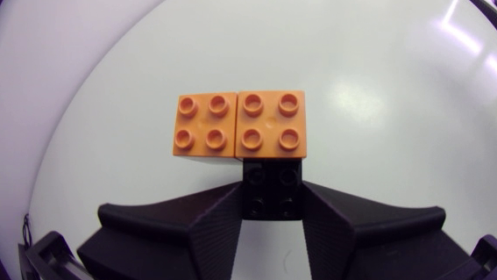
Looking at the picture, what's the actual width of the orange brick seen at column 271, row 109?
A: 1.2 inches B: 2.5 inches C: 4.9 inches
A
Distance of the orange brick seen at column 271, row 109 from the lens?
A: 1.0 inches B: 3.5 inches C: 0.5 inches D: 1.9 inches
B
